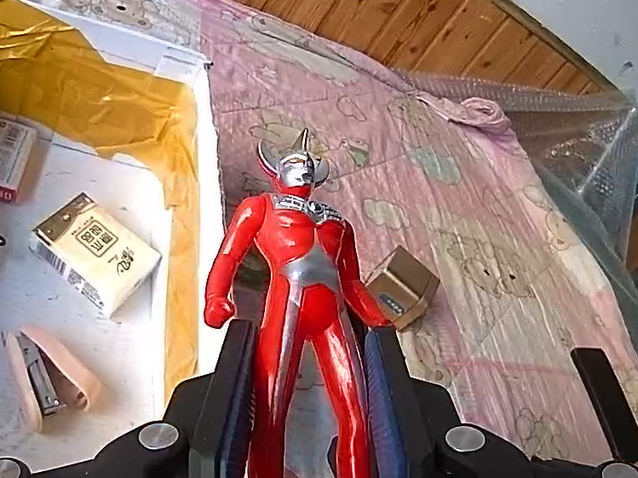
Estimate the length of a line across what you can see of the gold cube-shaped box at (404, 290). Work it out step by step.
Real size ≈ 5.8 cm
Edges: (379, 265), (426, 311)
Size in pixels = √((426 − 379)² + (311 − 265)²) = 66 px
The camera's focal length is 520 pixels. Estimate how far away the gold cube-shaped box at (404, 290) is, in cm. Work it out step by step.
Distance = focal length × real size ÷ size in pixels = 520 × 5.8 ÷ 66 = 45.7 cm
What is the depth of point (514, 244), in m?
0.711
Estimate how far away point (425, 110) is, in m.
0.872
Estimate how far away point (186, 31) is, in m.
0.627
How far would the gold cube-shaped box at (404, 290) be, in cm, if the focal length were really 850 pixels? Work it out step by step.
Distance = focal length × real size ÷ size in pixels = 850 × 5.8 ÷ 66 = 74.7 cm
